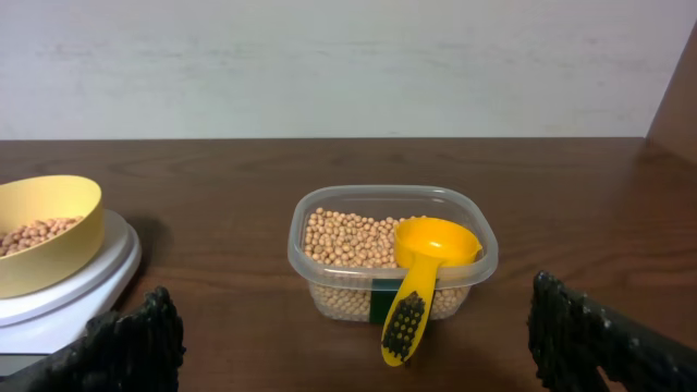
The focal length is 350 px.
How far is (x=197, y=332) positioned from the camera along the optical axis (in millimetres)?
284

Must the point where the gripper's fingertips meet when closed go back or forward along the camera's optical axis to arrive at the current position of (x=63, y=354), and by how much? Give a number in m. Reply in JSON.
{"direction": "back", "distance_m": 0.030}

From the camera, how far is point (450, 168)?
53.8 cm

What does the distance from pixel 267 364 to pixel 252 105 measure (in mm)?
438

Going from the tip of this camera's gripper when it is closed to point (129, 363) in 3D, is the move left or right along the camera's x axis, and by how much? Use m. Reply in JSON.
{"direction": "left", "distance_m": 0.047}

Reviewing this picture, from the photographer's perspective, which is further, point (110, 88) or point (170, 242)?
point (110, 88)

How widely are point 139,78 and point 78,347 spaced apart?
0.599 m

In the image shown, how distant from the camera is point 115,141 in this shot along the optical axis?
604 mm

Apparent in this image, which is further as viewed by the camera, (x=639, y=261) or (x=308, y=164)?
(x=308, y=164)

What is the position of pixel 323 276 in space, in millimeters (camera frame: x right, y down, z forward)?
(-14, 56, 243)

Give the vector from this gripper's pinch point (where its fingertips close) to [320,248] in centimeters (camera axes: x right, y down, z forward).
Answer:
(-1.9, 0.9, 19.0)

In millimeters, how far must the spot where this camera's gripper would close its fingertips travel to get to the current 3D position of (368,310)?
190

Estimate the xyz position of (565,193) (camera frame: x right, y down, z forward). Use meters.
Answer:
(0.302, -0.001, 0.480)

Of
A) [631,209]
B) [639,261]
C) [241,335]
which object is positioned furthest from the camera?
[631,209]

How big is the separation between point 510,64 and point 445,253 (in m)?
0.433

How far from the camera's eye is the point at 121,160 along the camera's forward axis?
0.541m

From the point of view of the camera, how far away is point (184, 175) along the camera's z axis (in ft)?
1.651

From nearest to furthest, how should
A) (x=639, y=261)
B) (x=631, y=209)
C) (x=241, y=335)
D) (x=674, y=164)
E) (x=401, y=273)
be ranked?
1. (x=401, y=273)
2. (x=241, y=335)
3. (x=639, y=261)
4. (x=631, y=209)
5. (x=674, y=164)

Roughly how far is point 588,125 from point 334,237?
0.590 metres

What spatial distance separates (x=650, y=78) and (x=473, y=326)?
1.994ft

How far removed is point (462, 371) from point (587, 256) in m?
0.212

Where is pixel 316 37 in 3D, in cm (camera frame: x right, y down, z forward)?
(-4.4, -24.0, 54.0)

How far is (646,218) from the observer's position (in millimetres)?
430

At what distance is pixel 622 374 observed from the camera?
2.45 inches

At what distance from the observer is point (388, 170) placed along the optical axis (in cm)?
52.7

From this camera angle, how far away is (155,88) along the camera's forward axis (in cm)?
56.4
